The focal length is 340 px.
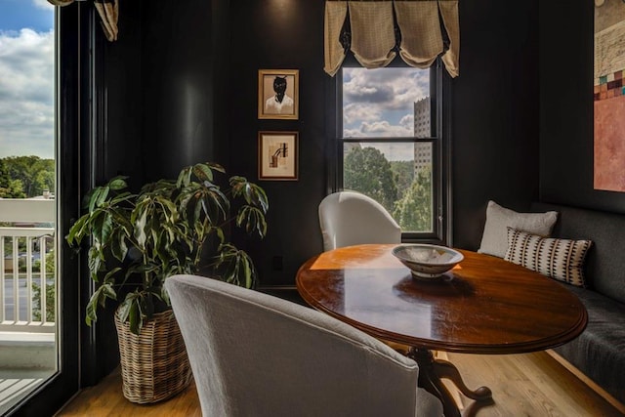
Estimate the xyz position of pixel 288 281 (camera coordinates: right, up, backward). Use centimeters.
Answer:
(-20, -62, -287)

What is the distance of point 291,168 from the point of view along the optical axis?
281cm

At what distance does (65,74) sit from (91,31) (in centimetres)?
28

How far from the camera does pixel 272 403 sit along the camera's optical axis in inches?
25.3

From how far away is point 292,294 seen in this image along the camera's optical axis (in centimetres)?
286

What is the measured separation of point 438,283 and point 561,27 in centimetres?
263

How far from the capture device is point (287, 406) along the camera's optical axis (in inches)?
25.2

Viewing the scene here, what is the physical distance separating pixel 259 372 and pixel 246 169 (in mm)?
2308

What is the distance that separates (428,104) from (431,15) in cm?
69

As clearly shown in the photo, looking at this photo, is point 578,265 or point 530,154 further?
point 530,154

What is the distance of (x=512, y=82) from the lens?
112 inches

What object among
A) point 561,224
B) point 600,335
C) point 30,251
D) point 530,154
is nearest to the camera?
point 600,335

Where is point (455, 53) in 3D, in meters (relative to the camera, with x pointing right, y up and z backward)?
(1.14, 1.24, -2.68)

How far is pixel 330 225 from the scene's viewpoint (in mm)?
2279

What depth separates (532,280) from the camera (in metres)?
1.30

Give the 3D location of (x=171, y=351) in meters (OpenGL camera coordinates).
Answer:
(-0.69, -0.70, -1.66)

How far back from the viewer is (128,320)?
5.09 feet

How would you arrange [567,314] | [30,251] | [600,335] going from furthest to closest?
[30,251], [600,335], [567,314]

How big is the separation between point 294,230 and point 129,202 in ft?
4.46

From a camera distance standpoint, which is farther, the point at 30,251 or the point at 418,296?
the point at 30,251

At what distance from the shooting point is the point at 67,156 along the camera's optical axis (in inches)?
65.3

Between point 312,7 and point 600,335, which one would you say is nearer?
point 600,335

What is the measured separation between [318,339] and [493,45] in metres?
3.13
